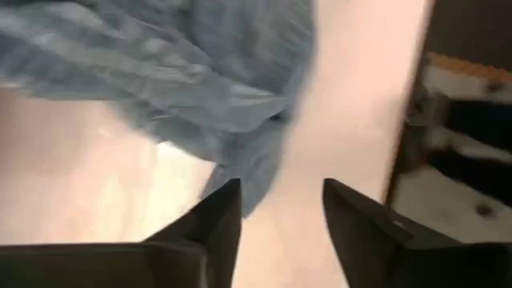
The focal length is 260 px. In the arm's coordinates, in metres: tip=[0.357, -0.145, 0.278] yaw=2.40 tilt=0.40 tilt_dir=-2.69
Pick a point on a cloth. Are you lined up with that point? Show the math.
Cloth: pixel (196, 63)
Where the gripper would land: (237, 164)
Offset right in the picture ≈ -0.058 m
Offset up in the picture ≈ 0.141 m
Picture right, in the arm's axes = (cos(yaw), sin(yaw)) = (cos(2.40), sin(2.40)) = (-0.737, 0.675)
Picture up, in the arm's axes = (-sin(yaw), cos(yaw)) = (-0.675, -0.737)
Move = offset right · picture right + offset up · picture up = -0.058 · (-0.737, 0.675) + 0.141 · (-0.675, -0.737) = (-0.052, -0.143) m
New position = tip + move = (0.357, -0.145) + (-0.052, -0.143) = (0.305, -0.288) m
Distance to move = √((-0.052)² + (-0.143)²) = 0.152 m
Lined up (within 0.02 m)? 0.152 ≥ 0.02, so no
